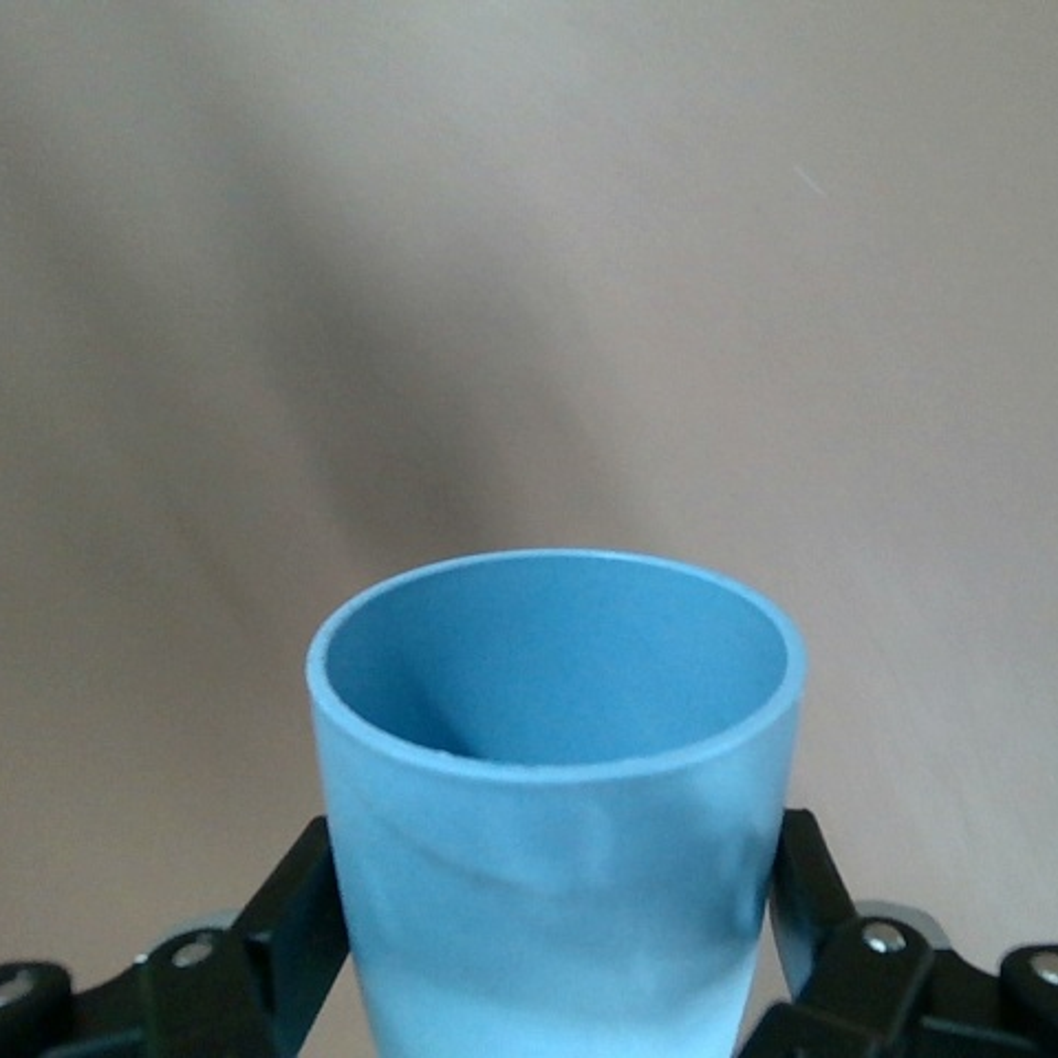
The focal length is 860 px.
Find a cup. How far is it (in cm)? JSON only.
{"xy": [558, 728], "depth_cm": 17.7}
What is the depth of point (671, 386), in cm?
34.5
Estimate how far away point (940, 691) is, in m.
0.34
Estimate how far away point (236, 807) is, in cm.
37.3
